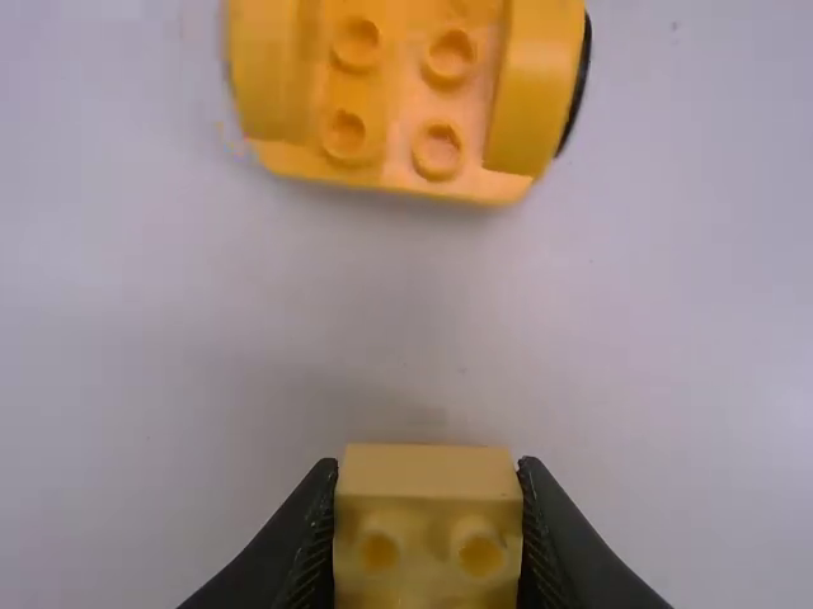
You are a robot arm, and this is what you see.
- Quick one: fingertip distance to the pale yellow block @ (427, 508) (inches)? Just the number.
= 0.4
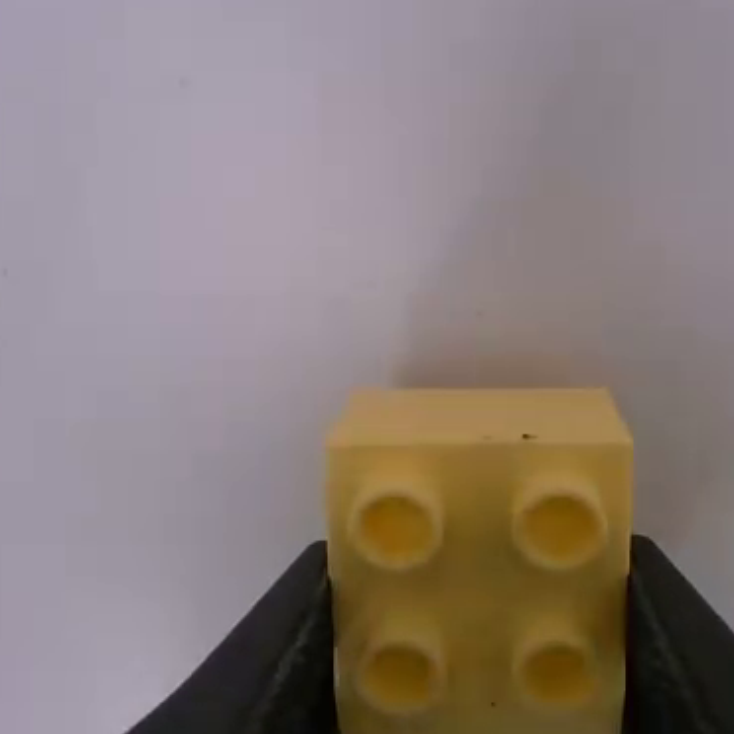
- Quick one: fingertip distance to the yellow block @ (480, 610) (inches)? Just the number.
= 0.6
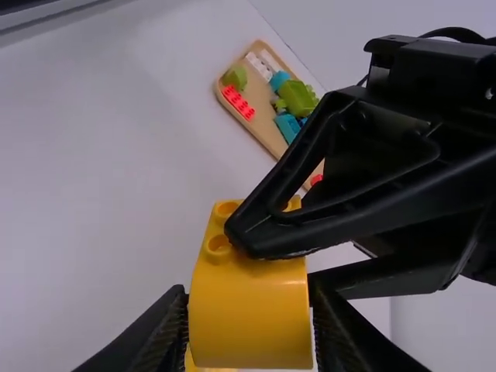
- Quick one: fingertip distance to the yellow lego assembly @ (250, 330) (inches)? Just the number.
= 0.7
